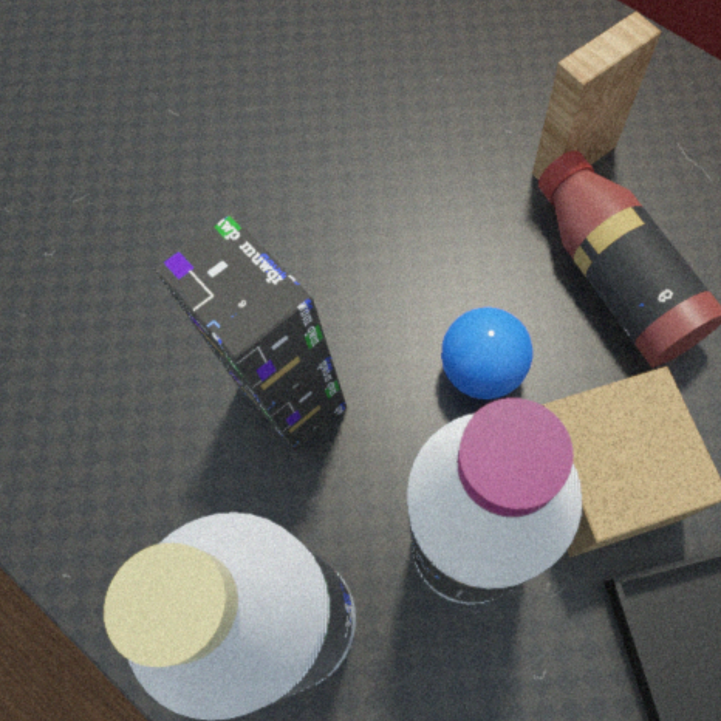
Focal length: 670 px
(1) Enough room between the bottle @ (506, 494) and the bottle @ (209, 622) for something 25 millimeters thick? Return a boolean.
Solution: True
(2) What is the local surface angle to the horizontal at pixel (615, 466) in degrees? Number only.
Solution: 0
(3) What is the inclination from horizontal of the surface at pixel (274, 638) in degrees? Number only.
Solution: 61
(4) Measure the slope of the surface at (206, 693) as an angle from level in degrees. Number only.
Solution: 61
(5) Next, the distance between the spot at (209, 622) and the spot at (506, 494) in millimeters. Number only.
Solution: 81
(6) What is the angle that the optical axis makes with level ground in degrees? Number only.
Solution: 66
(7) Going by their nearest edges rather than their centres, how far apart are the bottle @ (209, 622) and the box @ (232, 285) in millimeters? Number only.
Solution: 55
